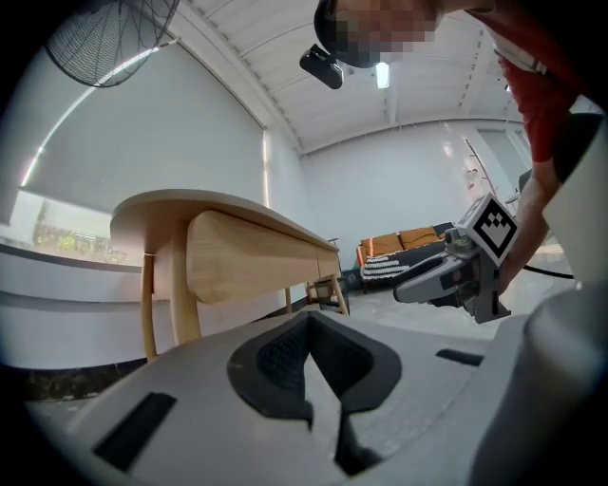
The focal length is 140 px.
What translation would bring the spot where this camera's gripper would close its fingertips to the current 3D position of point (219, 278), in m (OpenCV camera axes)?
(-0.115, -0.007, 0.050)

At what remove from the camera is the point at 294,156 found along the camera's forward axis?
224.8 cm

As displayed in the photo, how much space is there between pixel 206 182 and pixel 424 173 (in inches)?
122.31

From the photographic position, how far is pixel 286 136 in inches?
80.54

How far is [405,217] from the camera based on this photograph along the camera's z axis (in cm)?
202.8

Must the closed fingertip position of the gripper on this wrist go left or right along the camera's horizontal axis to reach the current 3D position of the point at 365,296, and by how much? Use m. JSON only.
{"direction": "right", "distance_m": 0.638}

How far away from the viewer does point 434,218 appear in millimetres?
1821

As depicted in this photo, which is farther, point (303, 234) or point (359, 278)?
point (359, 278)

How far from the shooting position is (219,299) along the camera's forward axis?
0.154m

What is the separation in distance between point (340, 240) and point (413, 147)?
92.78 inches

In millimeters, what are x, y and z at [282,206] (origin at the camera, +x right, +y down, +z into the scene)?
(-260, -401, 1577)

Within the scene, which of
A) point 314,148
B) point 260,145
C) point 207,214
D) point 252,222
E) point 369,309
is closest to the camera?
point 207,214

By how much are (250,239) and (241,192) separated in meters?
1.180

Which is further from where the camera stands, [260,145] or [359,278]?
[359,278]

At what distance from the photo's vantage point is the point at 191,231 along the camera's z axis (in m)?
0.143

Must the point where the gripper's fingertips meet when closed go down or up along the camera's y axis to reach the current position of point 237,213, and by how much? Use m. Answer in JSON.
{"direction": "up", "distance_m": 0.095}

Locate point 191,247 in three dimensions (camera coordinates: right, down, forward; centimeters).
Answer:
(-13.1, 0.6, 13.8)

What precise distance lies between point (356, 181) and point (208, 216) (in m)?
2.698

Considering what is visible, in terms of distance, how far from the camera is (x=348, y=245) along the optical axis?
229.8cm

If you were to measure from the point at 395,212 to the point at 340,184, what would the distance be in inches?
42.85

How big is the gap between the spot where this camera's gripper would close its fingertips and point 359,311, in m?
1.060

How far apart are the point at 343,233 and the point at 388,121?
2538 millimetres

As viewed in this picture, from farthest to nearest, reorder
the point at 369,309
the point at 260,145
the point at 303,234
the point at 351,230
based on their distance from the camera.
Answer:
1. the point at 351,230
2. the point at 260,145
3. the point at 369,309
4. the point at 303,234

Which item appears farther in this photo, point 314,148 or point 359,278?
point 314,148

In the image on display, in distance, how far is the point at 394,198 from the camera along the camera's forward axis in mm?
2127

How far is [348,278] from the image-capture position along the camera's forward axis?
2061mm

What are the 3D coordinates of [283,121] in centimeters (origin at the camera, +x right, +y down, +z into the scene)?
(-36.8, -201.7, 194.9)
